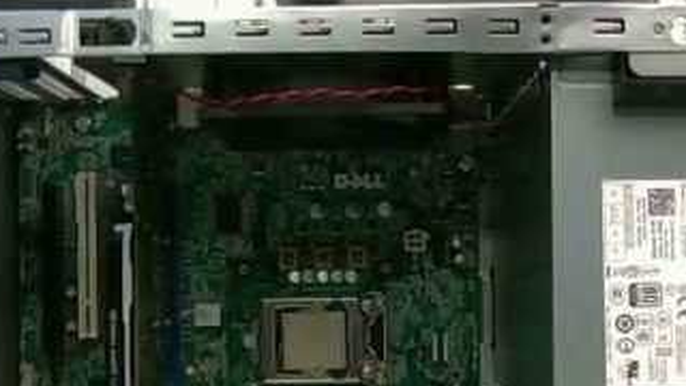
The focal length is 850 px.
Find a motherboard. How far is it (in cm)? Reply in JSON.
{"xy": [224, 299], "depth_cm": 44.8}
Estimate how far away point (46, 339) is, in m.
0.442
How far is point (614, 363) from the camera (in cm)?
31.1
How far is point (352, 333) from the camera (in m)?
0.446
